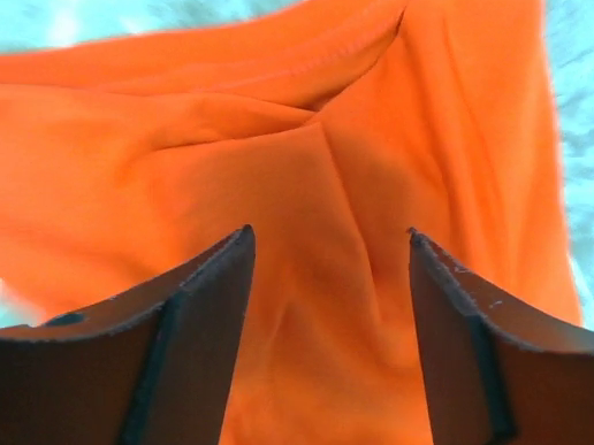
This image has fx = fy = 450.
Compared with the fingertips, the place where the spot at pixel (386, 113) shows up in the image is higher.
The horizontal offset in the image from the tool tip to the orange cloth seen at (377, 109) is 1.7 cm right.
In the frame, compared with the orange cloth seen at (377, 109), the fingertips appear lower.
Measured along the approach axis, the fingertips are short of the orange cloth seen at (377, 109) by 6.6 cm.
